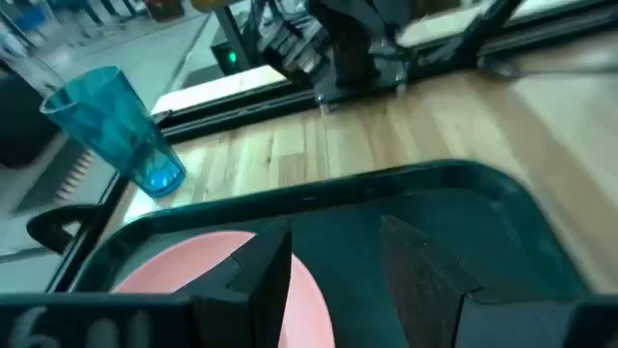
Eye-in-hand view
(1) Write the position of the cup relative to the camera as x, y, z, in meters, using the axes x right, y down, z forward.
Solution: (-0.228, -0.072, 0.326)
